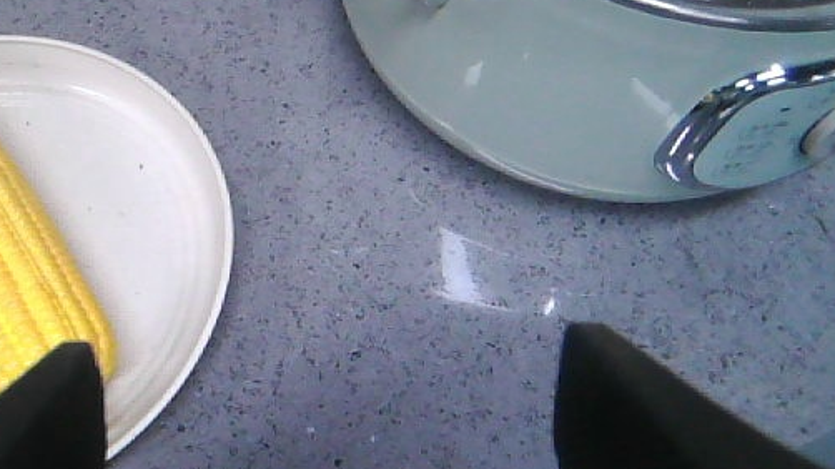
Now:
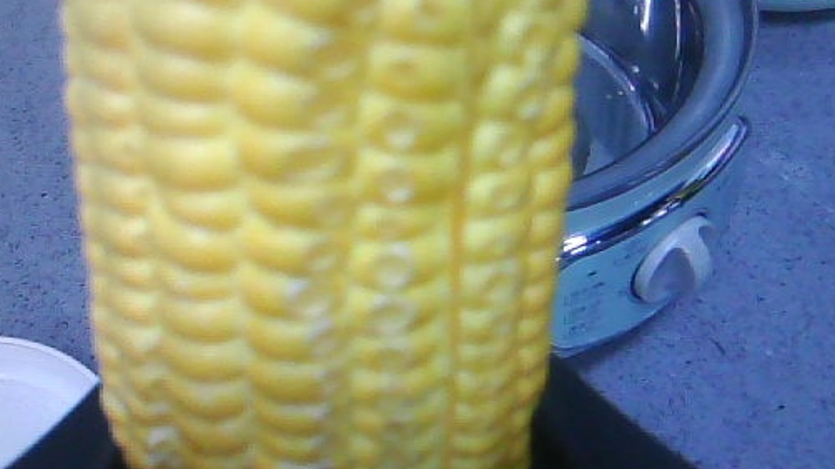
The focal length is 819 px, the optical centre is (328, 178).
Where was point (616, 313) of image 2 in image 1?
[773, 160]
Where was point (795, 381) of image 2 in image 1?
out of view
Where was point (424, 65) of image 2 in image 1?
out of view
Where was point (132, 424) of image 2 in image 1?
out of view
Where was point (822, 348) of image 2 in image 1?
out of view
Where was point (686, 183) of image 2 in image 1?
out of view
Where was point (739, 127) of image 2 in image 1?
out of view
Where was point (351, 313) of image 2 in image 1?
out of view
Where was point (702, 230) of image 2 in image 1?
out of view
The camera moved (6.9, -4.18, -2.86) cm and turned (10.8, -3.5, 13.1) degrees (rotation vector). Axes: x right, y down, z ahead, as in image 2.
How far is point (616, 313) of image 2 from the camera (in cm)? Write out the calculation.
Same point in image 1: (773, 160)
Lens distortion: small
With the camera's turn undone = (773, 160) rotated by (-10.8, 3.5, -13.1) degrees = (842, 205)
Disparity in x = 842 - 616 = 226 px
Pixels from centre = 842 - 328 = 514 px
Depth = (focal length * move right - pixels from centre * move ahead) / disparity = (819 * 6.9 - 514 * (-2.86)) / 226 = (5651.1 - (-1470.04)) / 226 = 7121.14 / 226 = 31.5 cm
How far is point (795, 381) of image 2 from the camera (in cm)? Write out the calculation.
Same point in image 1: out of view, so can't triangulate
Depth ~ 35.8 cm
